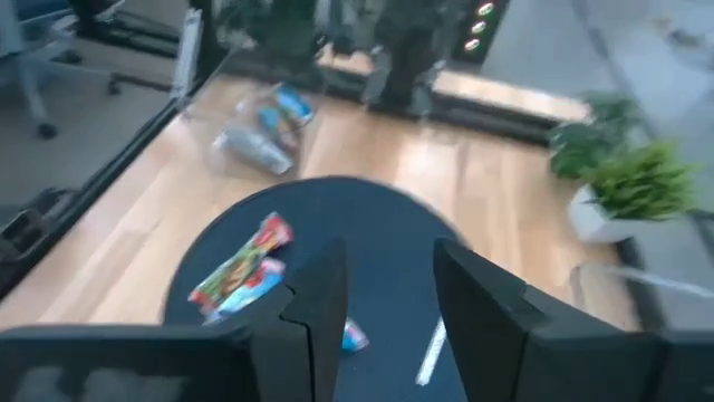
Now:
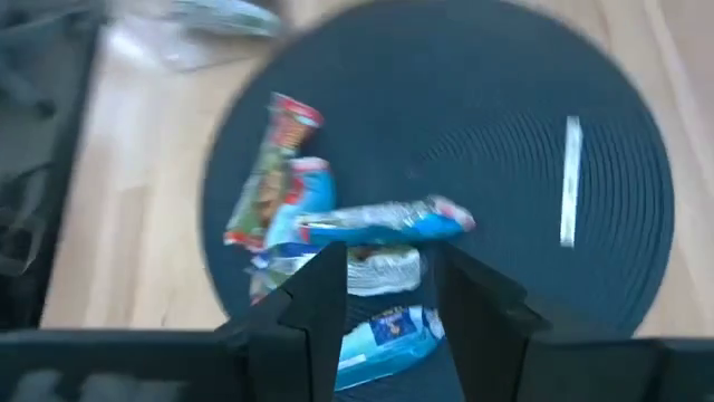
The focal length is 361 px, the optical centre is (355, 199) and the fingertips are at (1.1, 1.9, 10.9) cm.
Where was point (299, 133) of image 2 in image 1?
[274, 242]
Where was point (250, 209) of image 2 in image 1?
[218, 281]
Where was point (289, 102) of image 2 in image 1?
[276, 221]
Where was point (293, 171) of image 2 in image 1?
[260, 266]
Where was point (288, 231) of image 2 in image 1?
[238, 304]
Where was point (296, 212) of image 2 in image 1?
[248, 294]
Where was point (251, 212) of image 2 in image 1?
[218, 283]
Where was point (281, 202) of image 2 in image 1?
[242, 284]
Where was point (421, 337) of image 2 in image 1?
out of view
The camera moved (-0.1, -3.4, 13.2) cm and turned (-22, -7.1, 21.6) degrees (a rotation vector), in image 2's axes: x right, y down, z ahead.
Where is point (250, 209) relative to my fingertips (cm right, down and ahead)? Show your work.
Same point in image 1: (218, 281)
Lens distortion: small
Without the rotation = (218, 281) rotated by (22, 7.1, -21.6) degrees = (282, 177)
Shift in x = 282 - 250 = 32 px
Pixels from centre = 282 - 355 = -73 px
Depth = (focal length * move right - pixels from centre * move ahead) / shift = (361 * (-0.1) - (-73) * 13.2) / 32 = (-36.1 - (-963.6)) / 32 = 927.5 / 32 = 29.0 cm
Right of the camera = (x - centre x) * depth / focal length = (250 - 355) * 29.0 / 361 = -8.4 cm
Down from the camera = (y - centre y) * depth / focal length = (209 - 199) * 29.0 / 361 = 0.8 cm
Offset = (right, down, depth) - fingertips = (-8.4, 0.8, 29.0) - (1.1, 1.9, 10.9) = (-9.5, -1.1, 18.1) cm
Is that point where the fingertips would close? no
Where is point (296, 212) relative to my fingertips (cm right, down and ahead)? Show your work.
Same point in image 1: (248, 294)
Lens distortion: small
Without the rotation = (248, 294) rotated by (22, 7.1, -21.6) degrees = (312, 178)
Shift in y = 178 - 212 = -34 px
Pixels from centre = 178 - 199 = -21 px
Depth = (focal length * move down - pixels from centre * move ahead) / shift = (361 * (-3.4) - (-21) * 13.2) / (-34) = (-1227.4 - (-277.2)) / (-34) = -950.2 / (-34) = 27.9 cm
Right of the camera = (x - centre x) * depth / focal length = (296 - 355) * 27.9 / 361 = -4.6 cm
Down from the camera = (y - centre y) * depth / focal length = (212 - 199) * 27.9 / 361 = 1.0 cm
Offset = (right, down, depth) - fingertips = (-4.6, 1.0, 27.9) - (1.1, 1.9, 10.9) = (-5.7, -0.9, 17.0) cm
Is that point where the fingertips would close? no
